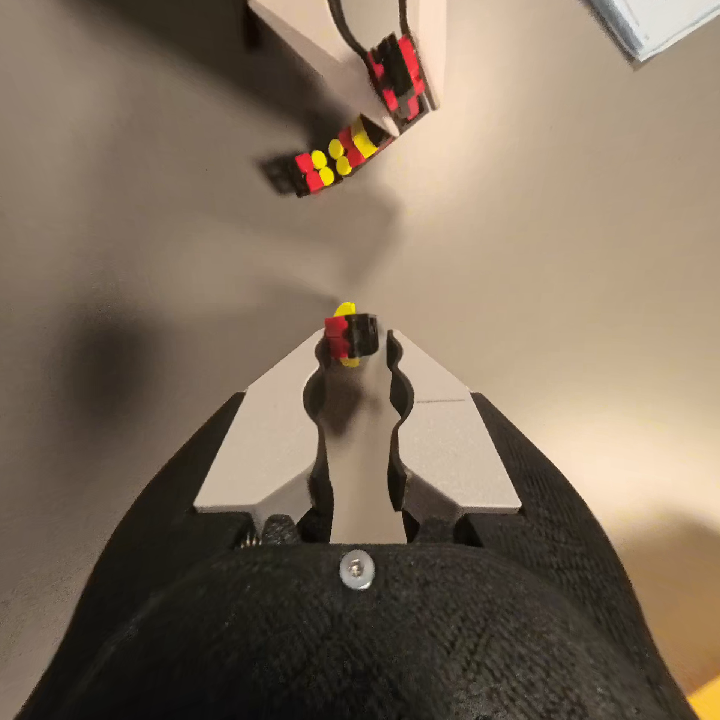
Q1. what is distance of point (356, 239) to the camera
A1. It's roughly 162mm from the lens.

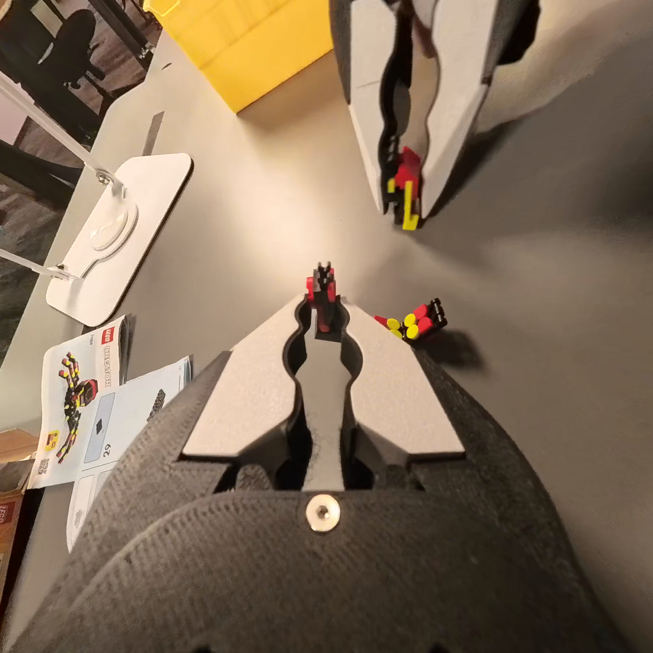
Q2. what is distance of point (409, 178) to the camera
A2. It's roughly 156mm from the lens.

